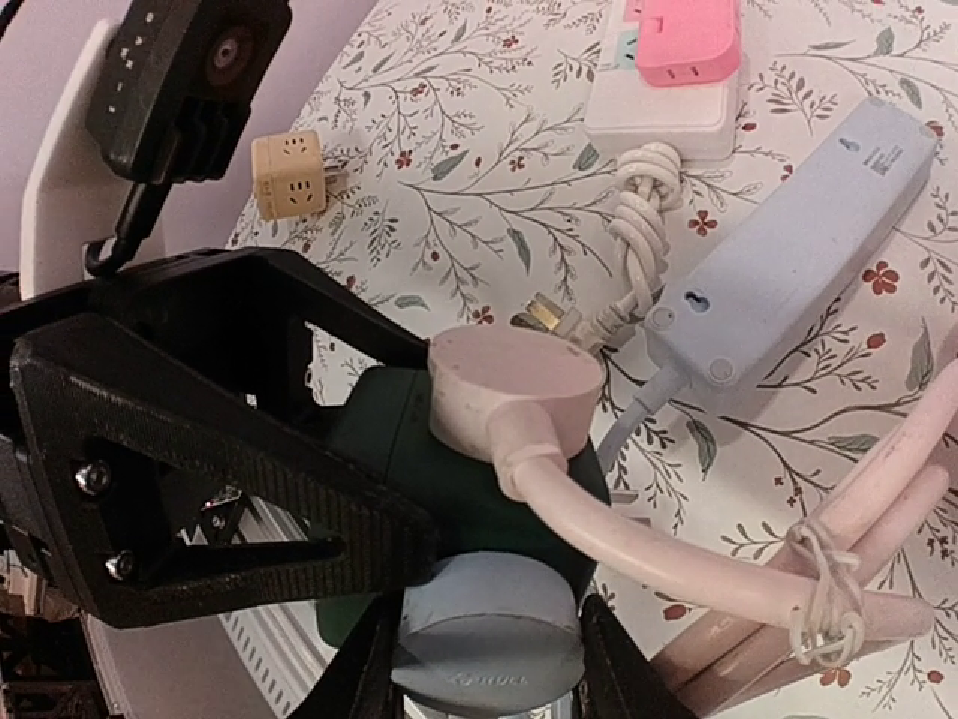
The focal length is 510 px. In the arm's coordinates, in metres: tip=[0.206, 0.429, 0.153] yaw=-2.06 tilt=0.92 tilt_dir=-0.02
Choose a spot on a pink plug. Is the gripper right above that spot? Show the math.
Pink plug: pixel (690, 38)
Spot straight below the gripper: (487, 621)
Gap right in the picture ≈ 0.075 m
Gap up in the picture ≈ 0.234 m
Picture right, in the arm's axes = (cos(yaw), sin(yaw)) = (cos(-2.06), sin(-2.06)) = (-0.470, -0.883)
Picture up, in the arm's axes = (-sin(yaw), cos(yaw)) = (0.883, -0.470)
Move = gap right · picture right + gap up · picture up = 0.075 · (-0.470, -0.883) + 0.234 · (0.883, -0.470) = (0.171, -0.176) m
Target = tip + move = (0.206, 0.429) + (0.171, -0.176) = (0.377, 0.253) m
Length of the move = √(0.171² + (-0.176)²) = 0.245 m
Lined up (within 0.02 m)? 0.245 ≥ 0.02, so no
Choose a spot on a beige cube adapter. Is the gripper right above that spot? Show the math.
Beige cube adapter: pixel (288, 161)
Spot straight below the gripper: (487, 621)
Gap right in the picture ≈ -0.224 m
Gap up in the picture ≈ 0.294 m
Picture right, in the arm's axes = (cos(yaw), sin(yaw)) = (cos(-2.06), sin(-2.06)) = (-0.470, -0.883)
Picture up, in the arm's axes = (-sin(yaw), cos(yaw)) = (0.883, -0.470)
Move = gap right · picture right + gap up · picture up = -0.224 · (-0.470, -0.883) + 0.294 · (0.883, -0.470) = (0.365, 0.060) m
Target = tip + move = (0.206, 0.429) + (0.365, 0.060) = (0.571, 0.489) m
Length of the move = √(0.365² + 0.060²) = 0.370 m
Lined up (within 0.02 m)? 0.370 ≥ 0.02, so no
